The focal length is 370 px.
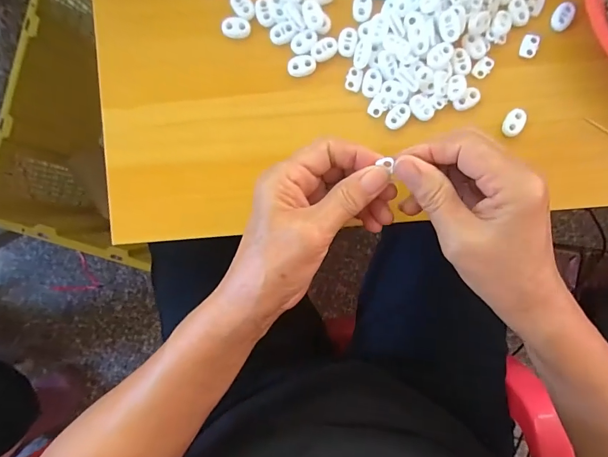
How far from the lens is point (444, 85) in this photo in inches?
11.51

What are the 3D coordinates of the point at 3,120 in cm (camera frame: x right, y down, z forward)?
(-46.5, -16.7, 63.3)

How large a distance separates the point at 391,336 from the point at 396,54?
0.269 metres

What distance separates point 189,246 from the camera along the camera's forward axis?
0.433 m

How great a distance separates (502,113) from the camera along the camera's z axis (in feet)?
0.964

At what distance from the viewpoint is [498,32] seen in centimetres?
29.0

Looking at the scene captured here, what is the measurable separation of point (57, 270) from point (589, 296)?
3.316 feet

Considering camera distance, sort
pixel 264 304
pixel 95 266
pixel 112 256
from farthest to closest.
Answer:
1. pixel 95 266
2. pixel 112 256
3. pixel 264 304

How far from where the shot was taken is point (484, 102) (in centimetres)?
29.6

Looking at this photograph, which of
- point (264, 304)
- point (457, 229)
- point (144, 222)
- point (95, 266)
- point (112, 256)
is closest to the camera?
point (457, 229)

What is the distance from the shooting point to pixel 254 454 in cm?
29.7

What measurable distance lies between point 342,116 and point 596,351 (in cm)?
24.2

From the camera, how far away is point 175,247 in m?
0.437

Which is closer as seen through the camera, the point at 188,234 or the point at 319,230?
the point at 319,230

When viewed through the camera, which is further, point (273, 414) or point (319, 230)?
point (273, 414)

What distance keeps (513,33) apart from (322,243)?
9.56 inches

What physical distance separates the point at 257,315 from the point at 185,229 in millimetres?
130

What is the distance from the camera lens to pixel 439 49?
11.40 inches

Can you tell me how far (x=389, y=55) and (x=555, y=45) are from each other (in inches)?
5.29

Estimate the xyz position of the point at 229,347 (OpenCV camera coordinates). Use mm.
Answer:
(-49, 80, 256)

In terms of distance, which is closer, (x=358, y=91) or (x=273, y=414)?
(x=358, y=91)

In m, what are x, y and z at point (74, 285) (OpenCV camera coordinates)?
(-0.512, 0.128, 0.891)

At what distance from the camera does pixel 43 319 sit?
2.946 ft
